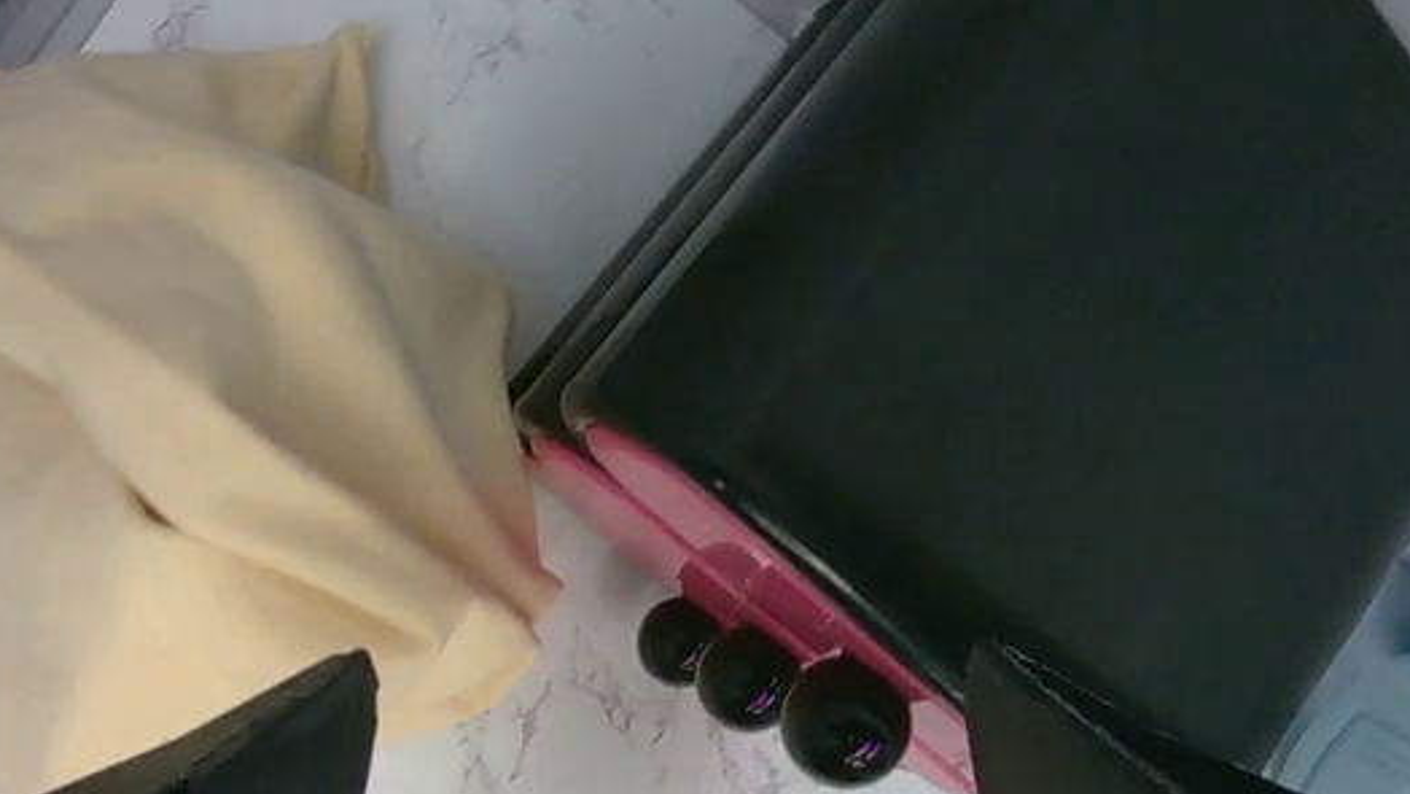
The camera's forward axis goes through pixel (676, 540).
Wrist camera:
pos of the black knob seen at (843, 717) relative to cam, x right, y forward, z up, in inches (1.5, 9.4, -1.6)
